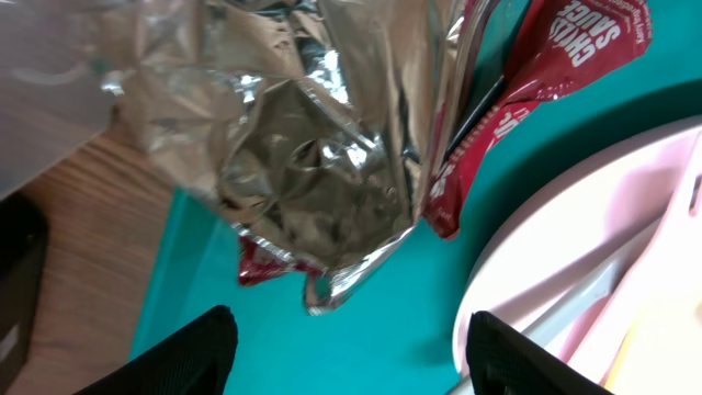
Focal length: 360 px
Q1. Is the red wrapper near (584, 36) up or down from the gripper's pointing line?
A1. Up

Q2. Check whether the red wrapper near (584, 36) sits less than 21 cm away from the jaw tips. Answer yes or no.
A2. Yes

